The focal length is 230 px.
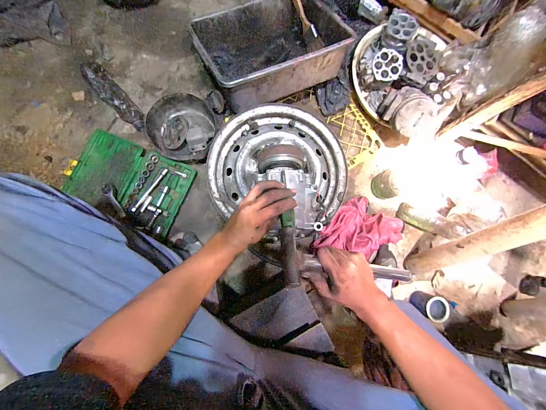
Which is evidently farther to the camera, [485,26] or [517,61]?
[485,26]

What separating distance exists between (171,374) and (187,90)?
2.489ft

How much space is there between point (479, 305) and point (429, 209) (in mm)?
336

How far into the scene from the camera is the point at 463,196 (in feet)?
2.46

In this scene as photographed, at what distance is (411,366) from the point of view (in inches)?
13.10

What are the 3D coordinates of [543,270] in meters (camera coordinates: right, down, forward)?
(0.901, 0.219, 0.777)

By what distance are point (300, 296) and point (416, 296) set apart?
0.44 meters

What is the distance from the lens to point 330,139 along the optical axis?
0.63 metres

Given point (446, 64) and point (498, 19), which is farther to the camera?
point (446, 64)

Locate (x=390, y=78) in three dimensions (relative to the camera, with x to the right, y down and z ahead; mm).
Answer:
(360, -387, 712)

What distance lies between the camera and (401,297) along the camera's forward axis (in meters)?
0.74

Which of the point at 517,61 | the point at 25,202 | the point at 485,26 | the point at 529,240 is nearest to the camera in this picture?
the point at 25,202

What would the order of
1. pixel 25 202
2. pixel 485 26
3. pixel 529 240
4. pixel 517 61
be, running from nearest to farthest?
pixel 25 202
pixel 529 240
pixel 517 61
pixel 485 26

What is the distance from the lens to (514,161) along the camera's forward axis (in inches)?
27.98

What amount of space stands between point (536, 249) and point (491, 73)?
1.958 ft

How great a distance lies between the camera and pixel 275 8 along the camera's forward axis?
0.70 metres

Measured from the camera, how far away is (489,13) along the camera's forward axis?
0.68m

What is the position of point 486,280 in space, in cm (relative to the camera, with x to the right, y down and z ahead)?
(69.4, 24.5, 75.7)

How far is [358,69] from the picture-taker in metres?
0.74

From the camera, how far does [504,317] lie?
74.4 centimetres

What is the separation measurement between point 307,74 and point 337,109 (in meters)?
0.17

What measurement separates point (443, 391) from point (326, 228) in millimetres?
431

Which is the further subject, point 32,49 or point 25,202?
point 32,49
